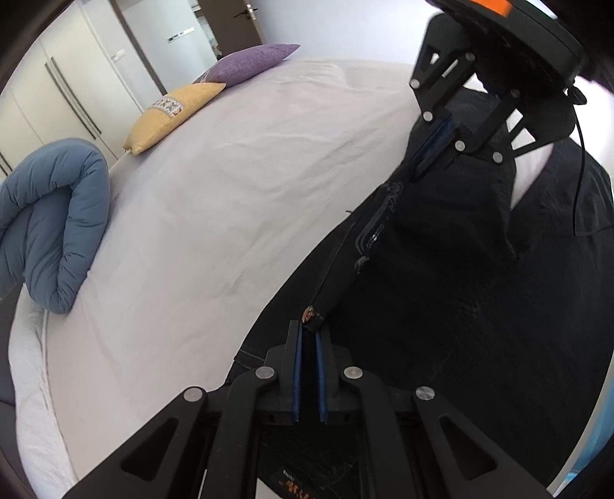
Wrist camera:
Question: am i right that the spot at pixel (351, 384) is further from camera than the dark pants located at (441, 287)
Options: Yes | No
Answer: No

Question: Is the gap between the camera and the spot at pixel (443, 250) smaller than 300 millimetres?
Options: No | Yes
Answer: Yes

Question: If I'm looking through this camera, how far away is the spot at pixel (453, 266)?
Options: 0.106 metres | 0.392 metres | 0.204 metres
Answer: 0.204 metres

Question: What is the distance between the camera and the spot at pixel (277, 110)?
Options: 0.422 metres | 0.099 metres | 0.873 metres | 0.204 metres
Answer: 0.422 metres

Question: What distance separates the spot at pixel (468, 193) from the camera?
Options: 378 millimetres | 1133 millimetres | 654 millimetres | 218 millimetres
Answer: 218 millimetres

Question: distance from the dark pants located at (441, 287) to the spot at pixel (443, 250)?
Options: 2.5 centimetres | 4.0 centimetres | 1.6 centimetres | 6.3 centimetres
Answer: 4.0 centimetres

